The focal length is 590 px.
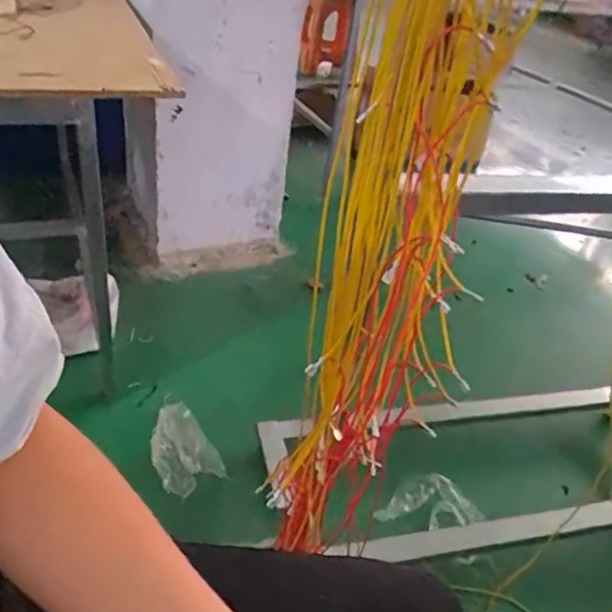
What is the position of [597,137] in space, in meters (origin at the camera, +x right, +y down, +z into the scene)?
(1.173, -0.677, 2.376)

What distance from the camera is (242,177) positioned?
165.4 cm

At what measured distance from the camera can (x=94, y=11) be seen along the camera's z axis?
4.193 ft

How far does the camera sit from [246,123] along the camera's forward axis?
60.80 inches

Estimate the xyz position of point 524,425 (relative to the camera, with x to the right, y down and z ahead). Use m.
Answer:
(0.488, 0.266, 1.319)

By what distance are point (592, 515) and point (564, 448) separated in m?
0.20

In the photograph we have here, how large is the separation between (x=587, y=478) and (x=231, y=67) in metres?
1.25

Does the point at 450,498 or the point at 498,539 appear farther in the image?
the point at 450,498

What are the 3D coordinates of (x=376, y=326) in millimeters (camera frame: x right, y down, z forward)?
(63, 18, 528)

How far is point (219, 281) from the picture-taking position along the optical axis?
1.66 m

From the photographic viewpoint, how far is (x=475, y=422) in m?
1.33

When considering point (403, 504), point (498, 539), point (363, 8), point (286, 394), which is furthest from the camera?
point (363, 8)

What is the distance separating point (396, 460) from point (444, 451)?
11.4 centimetres

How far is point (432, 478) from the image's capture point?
1.17 m

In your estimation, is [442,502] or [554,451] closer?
[442,502]

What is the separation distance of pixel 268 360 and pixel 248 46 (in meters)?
0.76

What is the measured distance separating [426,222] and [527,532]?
2.642 feet

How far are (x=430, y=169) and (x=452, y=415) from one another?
101.3 centimetres

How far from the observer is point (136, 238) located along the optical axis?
1.66m

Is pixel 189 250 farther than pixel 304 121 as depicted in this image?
No

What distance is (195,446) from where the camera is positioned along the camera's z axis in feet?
4.02

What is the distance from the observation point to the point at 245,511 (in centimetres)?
115.3

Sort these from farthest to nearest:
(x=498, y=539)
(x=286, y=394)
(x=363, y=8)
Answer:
(x=363, y=8) → (x=286, y=394) → (x=498, y=539)
